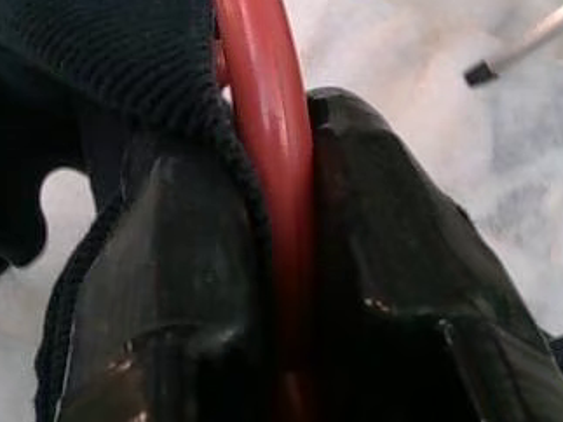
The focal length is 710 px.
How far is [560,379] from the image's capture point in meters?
0.072

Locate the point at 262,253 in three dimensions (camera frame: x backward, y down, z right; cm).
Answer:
(-6.6, 0.4, -0.2)

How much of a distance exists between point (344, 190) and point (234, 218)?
11 millimetres

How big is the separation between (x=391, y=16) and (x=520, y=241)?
0.335m

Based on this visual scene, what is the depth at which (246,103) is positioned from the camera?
69mm

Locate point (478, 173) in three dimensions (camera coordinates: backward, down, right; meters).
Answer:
(-0.896, -0.049, 0.243)

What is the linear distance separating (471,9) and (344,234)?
3.199ft

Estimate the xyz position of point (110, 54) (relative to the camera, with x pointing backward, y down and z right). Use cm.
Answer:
(-7.7, -1.8, -1.9)

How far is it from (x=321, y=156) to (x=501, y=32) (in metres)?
0.963

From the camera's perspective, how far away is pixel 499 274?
65 millimetres

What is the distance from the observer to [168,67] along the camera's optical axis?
7.1 cm

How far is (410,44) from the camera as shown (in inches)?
36.90

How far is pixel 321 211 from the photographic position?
2.66 inches

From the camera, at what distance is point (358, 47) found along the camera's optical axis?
92.8 centimetres

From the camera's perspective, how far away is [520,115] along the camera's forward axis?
3.033 ft

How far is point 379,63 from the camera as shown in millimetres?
924
